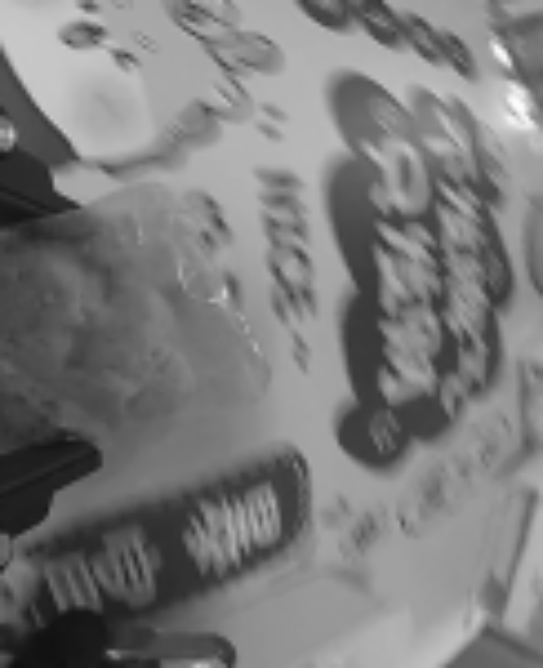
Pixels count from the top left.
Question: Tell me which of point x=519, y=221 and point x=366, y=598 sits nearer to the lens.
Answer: point x=366, y=598

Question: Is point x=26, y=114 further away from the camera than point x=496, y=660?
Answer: nope

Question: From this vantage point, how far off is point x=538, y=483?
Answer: about 17.4 in

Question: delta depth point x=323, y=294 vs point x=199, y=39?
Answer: about 2.7 in

